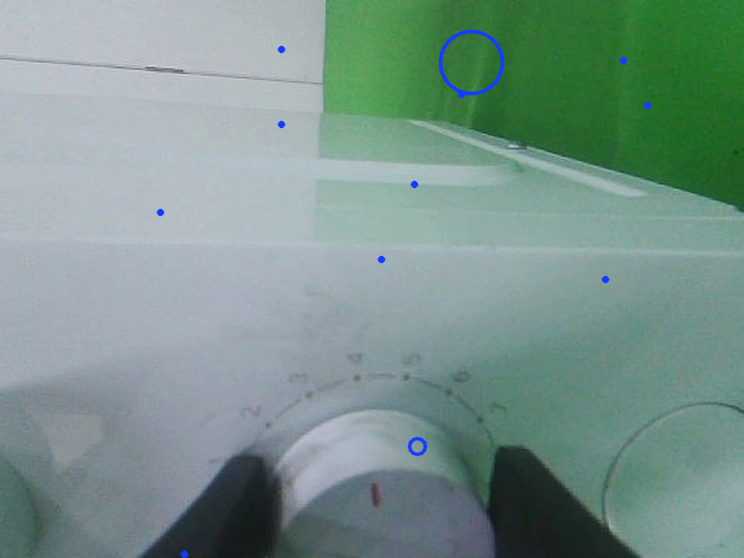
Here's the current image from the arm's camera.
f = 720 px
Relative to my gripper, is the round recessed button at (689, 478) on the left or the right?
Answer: right
